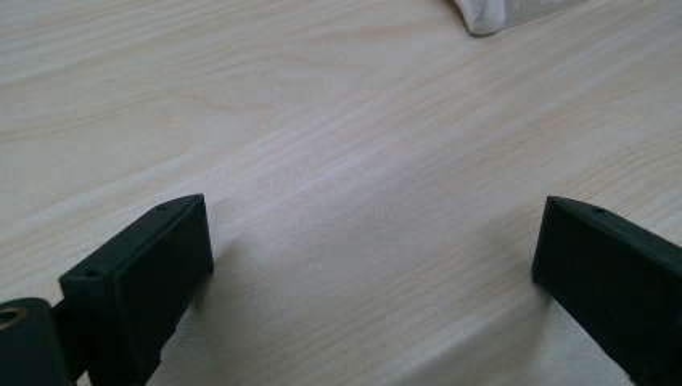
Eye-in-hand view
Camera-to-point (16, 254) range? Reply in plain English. Point (16, 254) lies at roughly 105mm from the camera.
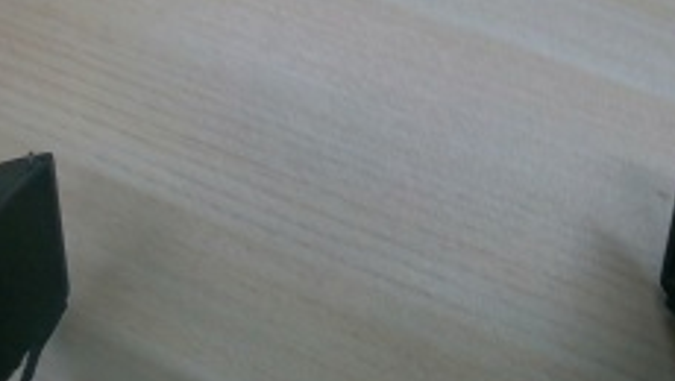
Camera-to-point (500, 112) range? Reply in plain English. Point (500, 112) lies at roughly 113mm from the camera.
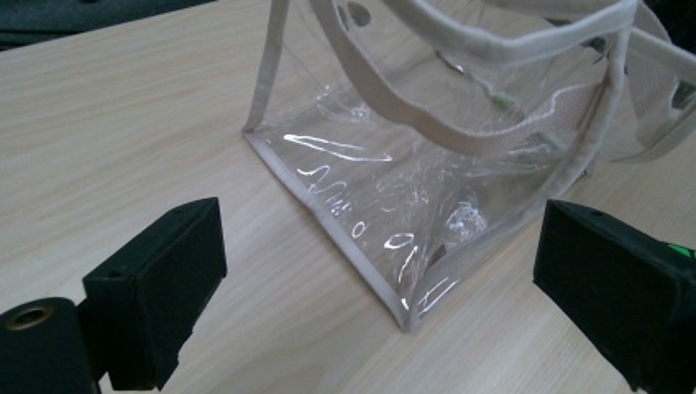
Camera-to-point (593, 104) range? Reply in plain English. Point (593, 104) lies at roughly 165mm from the camera.
